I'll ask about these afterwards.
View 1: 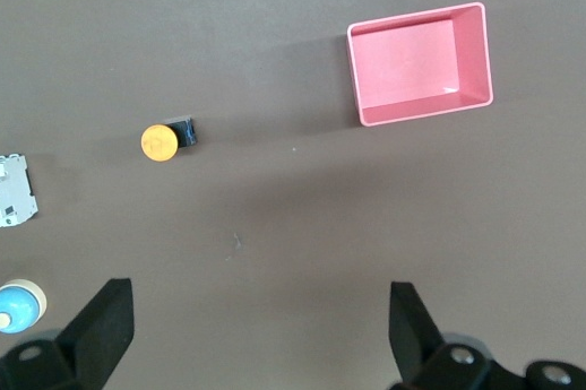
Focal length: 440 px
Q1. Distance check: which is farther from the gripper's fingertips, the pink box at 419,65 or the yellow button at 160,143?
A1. The pink box.

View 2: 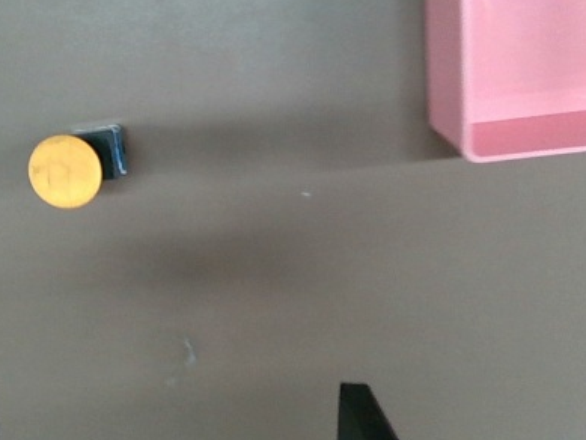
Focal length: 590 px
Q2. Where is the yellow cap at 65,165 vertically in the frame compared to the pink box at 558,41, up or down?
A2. Down.

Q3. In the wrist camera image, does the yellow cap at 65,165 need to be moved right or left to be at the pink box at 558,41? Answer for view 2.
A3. Right.

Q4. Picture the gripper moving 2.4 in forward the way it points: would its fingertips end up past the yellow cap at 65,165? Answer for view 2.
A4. No.

